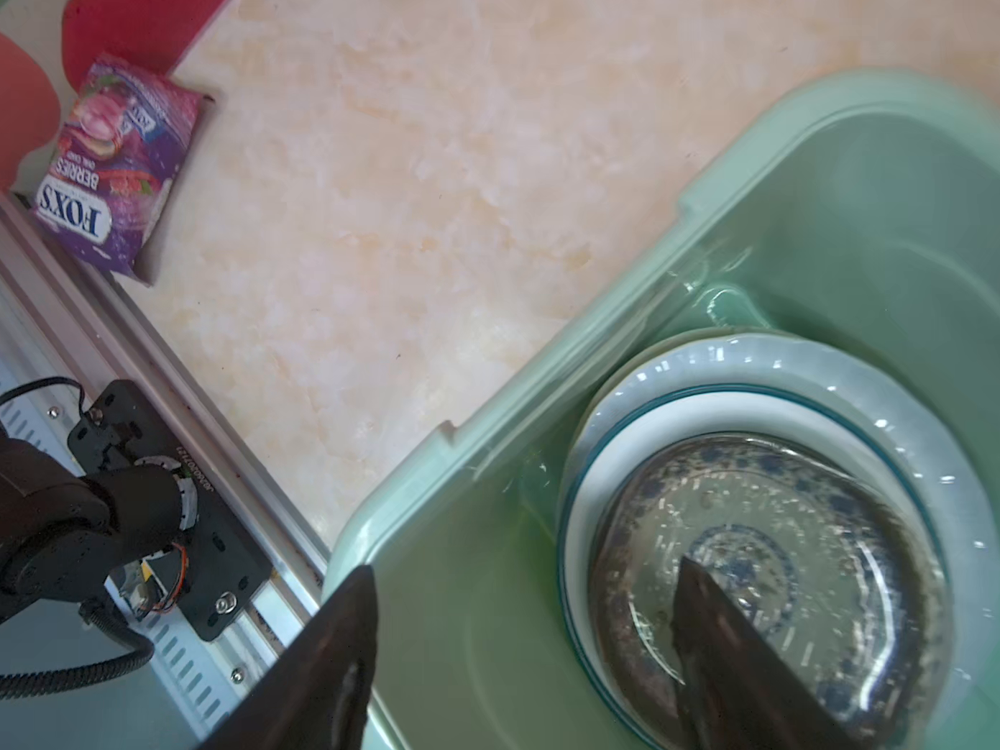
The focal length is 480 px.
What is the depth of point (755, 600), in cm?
20.8
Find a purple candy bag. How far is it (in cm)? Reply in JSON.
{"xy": [121, 165], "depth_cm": 37.6}
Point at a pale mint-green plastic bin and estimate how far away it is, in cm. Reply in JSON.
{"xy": [500, 410], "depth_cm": 14.8}
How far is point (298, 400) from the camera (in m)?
0.363
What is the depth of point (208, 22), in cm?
42.3
